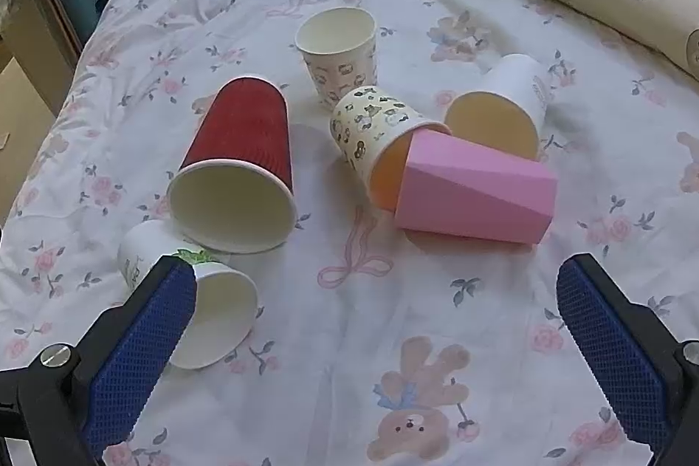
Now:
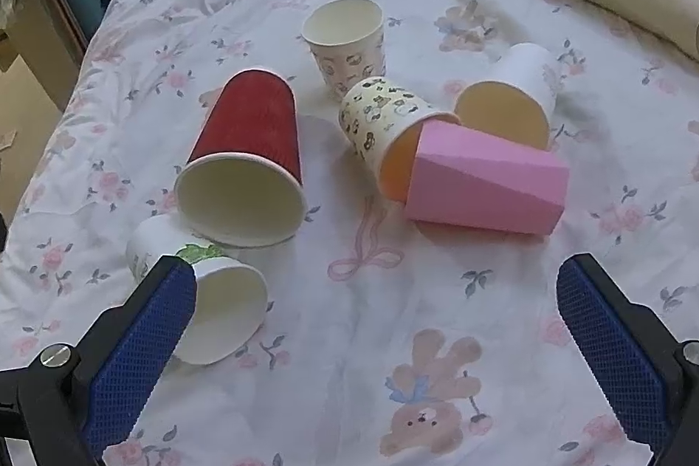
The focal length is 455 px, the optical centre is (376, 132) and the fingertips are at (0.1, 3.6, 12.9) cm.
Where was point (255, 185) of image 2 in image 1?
[246, 192]
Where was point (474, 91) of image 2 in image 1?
[464, 102]
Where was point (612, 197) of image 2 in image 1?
[600, 208]
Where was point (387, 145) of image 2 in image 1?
[377, 155]
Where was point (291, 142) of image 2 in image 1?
[283, 150]
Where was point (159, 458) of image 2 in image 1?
[149, 461]
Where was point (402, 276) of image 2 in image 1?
[391, 284]
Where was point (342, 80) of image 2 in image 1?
[334, 89]
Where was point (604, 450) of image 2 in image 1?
[590, 456]
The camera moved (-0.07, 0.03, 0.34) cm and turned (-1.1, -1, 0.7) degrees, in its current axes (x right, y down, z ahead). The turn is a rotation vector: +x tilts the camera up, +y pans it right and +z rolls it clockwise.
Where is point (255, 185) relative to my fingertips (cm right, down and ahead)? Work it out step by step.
In image 1: (246, 192)
Lens distortion: small
Without the rotation = (246, 192) rotated by (1.1, 1, -0.7) degrees = (256, 184)
Disparity in x = 256 - 255 = 1 px, too small to triangulate
Depth by eye ≈ 28.7 cm
Right of the camera ≈ -7.8 cm
Down from the camera ≈ 3.5 cm
Offset = (right, down, depth) - fingertips = (-7.8, 3.5, 28.7) - (0.1, 3.6, 12.9) = (-7.9, -0.1, 15.8) cm
If I closed now, would that point be between the fingertips? no
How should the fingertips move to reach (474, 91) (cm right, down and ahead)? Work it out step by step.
In image 1: (464, 102)
Lens distortion: small
Without the rotation = (464, 102) rotated by (1.1, 1, -0.7) degrees = (472, 92)
Disparity in x = 472 - 474 = -2 px, too small to triangulate
Depth by eye ≈ 29.8 cm
Right of the camera = (x - centre x) × depth / focal length = (474 - 376) × 29.8 / 455 = 6.4 cm
Down from the camera = (y - centre y) × depth / focal length = (91 - 132) × 29.8 / 455 = -2.7 cm
Offset = (right, down, depth) - fingertips = (6.4, -2.7, 29.8) - (0.1, 3.6, 12.9) = (6.3, -6.3, 16.9) cm
If I closed now, would that point be between the fingertips? no
